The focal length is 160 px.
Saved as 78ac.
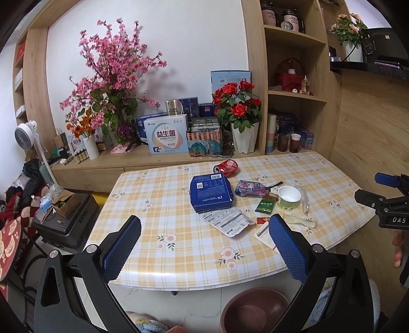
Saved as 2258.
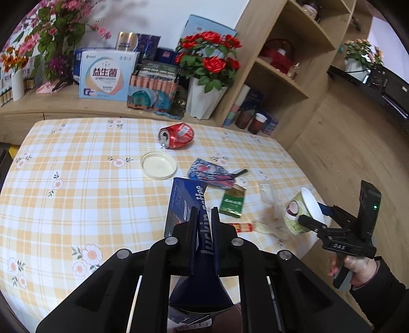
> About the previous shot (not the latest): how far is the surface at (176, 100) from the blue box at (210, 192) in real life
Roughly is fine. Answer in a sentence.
The actual distance between the blue box at (210, 192) and the surface at (176, 100) is close to 69 centimeters.
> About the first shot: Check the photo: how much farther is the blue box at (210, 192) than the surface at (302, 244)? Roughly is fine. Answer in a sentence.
How much farther the blue box at (210, 192) is than the surface at (302, 244) from the camera: 46 centimeters.
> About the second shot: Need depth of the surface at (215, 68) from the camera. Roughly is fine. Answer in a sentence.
Measured from the camera, the surface at (215, 68) is 47 centimeters away.
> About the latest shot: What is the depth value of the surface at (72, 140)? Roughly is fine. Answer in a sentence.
By my estimate, the surface at (72, 140) is 33 centimeters from the camera.
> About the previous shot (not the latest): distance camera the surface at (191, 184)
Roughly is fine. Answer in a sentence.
Measured from the camera, the surface at (191, 184) is 58 centimeters away.
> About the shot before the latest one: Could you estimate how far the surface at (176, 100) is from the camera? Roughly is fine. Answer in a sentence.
Looking through the camera, the surface at (176, 100) is about 94 centimeters away.
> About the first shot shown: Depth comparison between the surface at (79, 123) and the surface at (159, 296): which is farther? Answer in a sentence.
For the surface at (79, 123) versus the surface at (159, 296), the deeper object is the surface at (79, 123).
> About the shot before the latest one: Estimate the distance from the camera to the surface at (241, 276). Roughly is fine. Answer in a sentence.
The surface at (241, 276) lies at roughly 32 centimeters from the camera.
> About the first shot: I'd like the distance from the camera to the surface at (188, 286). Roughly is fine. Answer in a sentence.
The distance from the camera to the surface at (188, 286) is 31 centimeters.
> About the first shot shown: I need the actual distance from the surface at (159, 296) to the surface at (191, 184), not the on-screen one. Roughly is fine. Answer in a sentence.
Measured in 3D, the distance from the surface at (159, 296) to the surface at (191, 184) is 65 centimeters.
